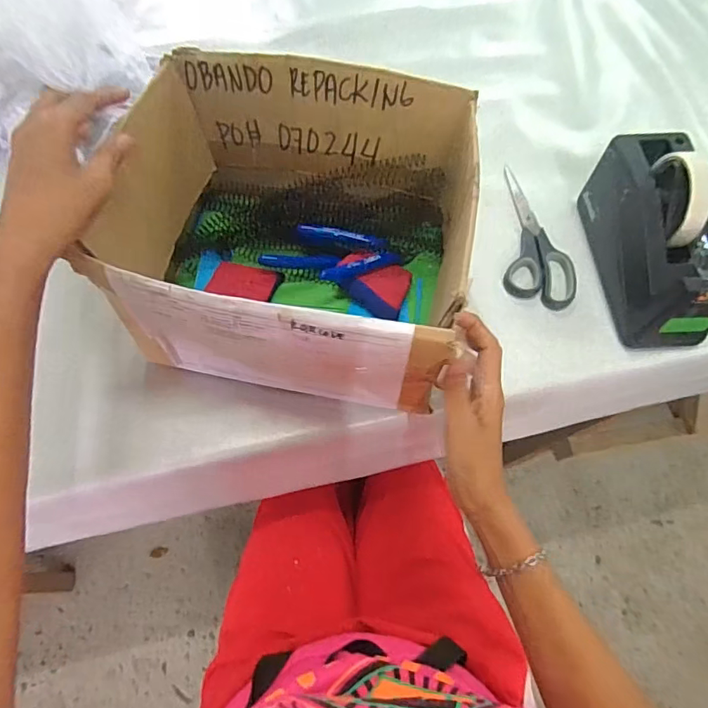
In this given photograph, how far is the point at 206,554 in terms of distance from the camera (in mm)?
1136

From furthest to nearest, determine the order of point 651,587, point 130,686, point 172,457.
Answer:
1. point 651,587
2. point 130,686
3. point 172,457

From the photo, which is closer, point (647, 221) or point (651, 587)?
point (647, 221)

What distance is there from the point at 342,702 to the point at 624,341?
1.376ft

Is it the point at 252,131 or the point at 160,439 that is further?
the point at 252,131

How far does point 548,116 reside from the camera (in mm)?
647

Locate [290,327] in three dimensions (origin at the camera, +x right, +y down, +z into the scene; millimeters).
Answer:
(-44, -18, 337)

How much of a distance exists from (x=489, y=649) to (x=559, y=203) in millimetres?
491

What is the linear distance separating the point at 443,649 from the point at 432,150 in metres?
0.47

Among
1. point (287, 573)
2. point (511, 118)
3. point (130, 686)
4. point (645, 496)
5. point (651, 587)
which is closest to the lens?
point (287, 573)

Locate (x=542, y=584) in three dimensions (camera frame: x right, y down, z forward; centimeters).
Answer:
(13.4, 16.5, 34.8)

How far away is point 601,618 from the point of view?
3.571 ft

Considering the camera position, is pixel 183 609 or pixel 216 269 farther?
pixel 183 609

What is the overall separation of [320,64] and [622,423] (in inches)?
38.03

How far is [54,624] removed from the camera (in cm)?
100.9

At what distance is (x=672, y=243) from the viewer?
0.47m

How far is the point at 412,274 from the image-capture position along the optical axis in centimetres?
51.1

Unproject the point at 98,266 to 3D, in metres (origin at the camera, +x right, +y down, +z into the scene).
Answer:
(-0.177, -0.060, 0.338)

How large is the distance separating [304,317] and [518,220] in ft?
1.16

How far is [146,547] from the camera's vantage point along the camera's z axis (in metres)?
1.12

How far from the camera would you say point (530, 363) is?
1.638 ft

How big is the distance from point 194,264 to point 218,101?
0.517ft

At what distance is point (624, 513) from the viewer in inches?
47.10
